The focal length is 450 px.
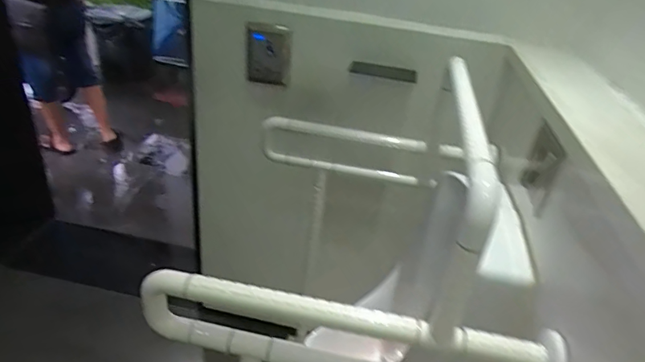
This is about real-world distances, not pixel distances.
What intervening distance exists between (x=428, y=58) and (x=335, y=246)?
595 mm

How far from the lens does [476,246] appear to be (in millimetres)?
529

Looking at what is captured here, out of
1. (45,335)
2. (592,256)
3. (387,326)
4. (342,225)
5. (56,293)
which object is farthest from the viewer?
(56,293)

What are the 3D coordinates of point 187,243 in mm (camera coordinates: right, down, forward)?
(-698, 323, 2328)

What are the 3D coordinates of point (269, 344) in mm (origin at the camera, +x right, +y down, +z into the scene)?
(-81, 248, 683)

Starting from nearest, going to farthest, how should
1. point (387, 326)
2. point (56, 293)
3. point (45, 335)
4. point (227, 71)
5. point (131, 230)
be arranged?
point (387, 326) < point (227, 71) < point (45, 335) < point (56, 293) < point (131, 230)

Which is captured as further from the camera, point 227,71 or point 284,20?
point 227,71

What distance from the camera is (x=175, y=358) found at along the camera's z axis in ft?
5.701

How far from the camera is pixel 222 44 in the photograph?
1406 mm

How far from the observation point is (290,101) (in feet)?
4.323

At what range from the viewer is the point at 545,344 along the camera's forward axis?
0.592 meters

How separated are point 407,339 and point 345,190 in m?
0.678

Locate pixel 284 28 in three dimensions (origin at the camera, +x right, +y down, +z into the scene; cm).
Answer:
(-9.8, -39.5, 116.4)

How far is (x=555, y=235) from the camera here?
2.407 feet

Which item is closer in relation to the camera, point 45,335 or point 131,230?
point 45,335

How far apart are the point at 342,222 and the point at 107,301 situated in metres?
1.172

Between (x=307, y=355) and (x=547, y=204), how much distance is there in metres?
0.451

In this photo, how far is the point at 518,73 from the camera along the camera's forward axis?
1070mm

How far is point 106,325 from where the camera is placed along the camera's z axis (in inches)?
70.83

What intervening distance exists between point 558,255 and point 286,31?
824 millimetres

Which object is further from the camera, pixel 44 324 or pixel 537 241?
pixel 44 324

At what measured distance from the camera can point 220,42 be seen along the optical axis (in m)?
1.402

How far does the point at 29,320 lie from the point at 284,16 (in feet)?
5.050
